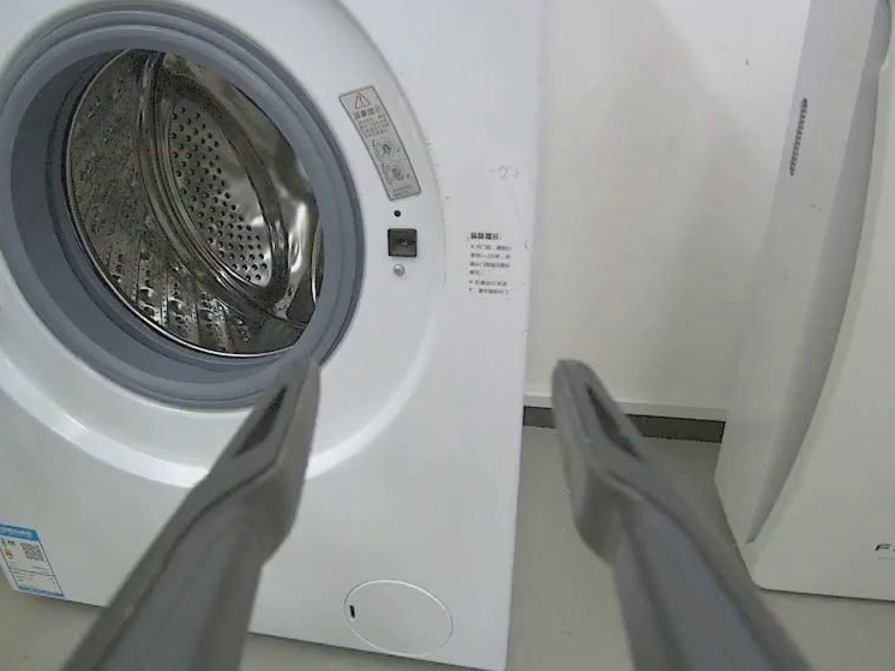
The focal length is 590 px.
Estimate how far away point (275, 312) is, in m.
0.931
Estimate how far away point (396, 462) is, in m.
0.515
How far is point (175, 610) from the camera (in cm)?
6.6
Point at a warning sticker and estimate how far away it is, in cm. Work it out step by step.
Pixel: (360, 101)
Endpoints: (356, 90), (408, 196)
Size in pixels = √((408 − 356)² + (196 − 90)²) = 118 px
True size ≈ 8.0 cm
Distance from the camera = focal length × true size ÷ size in pixels = 590 × 8.0 ÷ 118 = 40.0 cm
